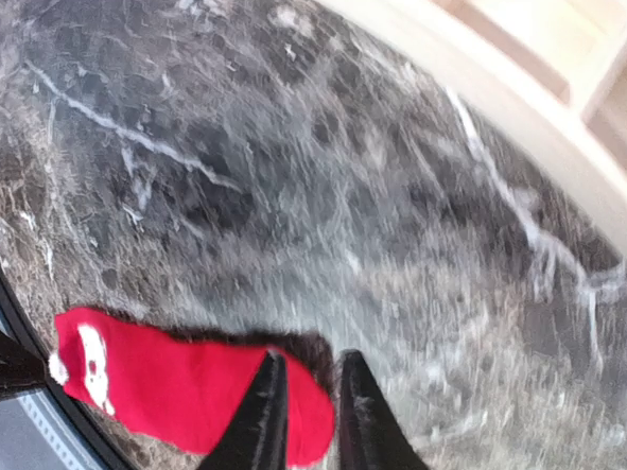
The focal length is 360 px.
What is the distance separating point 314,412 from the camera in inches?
7.09

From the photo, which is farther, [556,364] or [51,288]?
[51,288]

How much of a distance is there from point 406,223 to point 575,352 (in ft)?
0.375

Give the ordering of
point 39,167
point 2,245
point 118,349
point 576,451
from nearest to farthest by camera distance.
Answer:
point 576,451, point 118,349, point 39,167, point 2,245

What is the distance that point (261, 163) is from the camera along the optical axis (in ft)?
0.609

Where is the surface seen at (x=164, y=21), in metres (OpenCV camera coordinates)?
(-0.096, -0.140, 0.196)

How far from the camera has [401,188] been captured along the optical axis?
167mm

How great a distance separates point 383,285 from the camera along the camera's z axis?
0.173 metres

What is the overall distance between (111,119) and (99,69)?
0.151 feet

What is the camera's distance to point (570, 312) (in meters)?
0.148

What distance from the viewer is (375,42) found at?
163 millimetres

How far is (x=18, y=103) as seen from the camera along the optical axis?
0.249 metres

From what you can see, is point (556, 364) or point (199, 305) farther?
point (199, 305)

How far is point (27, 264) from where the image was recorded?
10.14 inches

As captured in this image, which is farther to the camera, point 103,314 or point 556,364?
point 103,314

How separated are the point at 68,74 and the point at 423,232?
284 mm

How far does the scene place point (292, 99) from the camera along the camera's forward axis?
178 mm

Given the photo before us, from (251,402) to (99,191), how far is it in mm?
218

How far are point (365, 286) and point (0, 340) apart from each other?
202 mm

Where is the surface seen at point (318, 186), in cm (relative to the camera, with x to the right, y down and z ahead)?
(0.3, -2.4, 17.8)

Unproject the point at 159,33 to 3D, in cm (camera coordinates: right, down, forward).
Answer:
(-10.0, -13.2, 19.8)

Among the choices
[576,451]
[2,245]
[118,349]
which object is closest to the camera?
[576,451]

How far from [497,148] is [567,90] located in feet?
0.166
